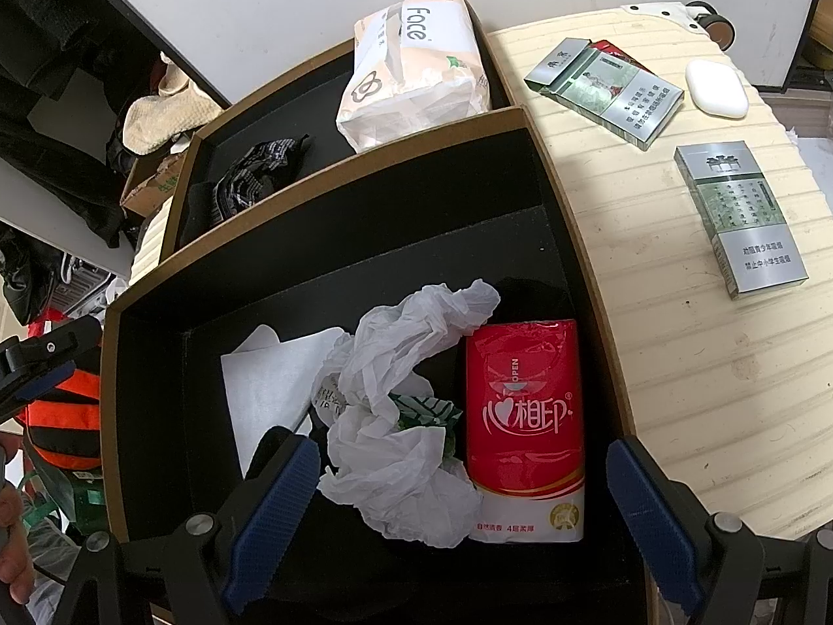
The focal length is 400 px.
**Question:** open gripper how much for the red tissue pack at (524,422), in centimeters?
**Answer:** My estimate is 4.7cm.

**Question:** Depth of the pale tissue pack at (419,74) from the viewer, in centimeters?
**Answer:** Its depth is about 18.2cm.

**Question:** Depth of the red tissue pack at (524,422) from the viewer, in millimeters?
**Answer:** Approximately 154mm.

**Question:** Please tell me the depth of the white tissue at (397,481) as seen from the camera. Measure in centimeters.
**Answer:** The white tissue at (397,481) sits about 11.9cm away.

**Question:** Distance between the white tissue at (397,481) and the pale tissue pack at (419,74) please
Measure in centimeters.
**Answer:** Close to 19.6cm.

